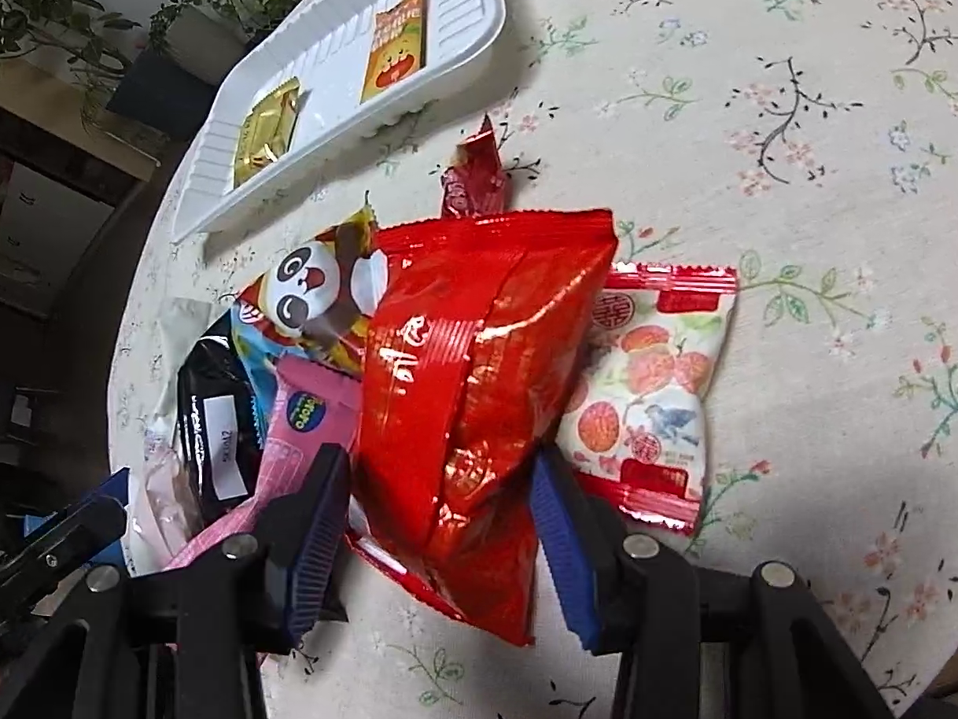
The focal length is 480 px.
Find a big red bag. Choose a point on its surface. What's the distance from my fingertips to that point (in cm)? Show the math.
Where the fingertips would meet: at (440, 465), depth ~ 12.9 cm
Big red bag: at (481, 377), depth ~ 10.0 cm
Ahead = object depth - fingertip depth = 10.0 - 12.9 = -2.9 cm
Right of the fingertips ~ 0.8 cm
Down from the fingertips ~ -2.7 cm
Total distance = sqrt(ahead**2 + right**2 + down**2) = sqrt((-2.9)**2 + 0.8**2 + (-2.7)**2) = 4.0 cm
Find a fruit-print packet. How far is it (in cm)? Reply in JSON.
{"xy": [654, 393], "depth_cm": 10.0}
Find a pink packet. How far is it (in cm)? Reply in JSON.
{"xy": [292, 456], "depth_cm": 13.3}
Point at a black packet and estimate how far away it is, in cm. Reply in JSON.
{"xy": [214, 417], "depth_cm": 15.4}
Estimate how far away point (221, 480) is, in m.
0.147
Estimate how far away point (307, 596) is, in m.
0.074
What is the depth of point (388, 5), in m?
0.300
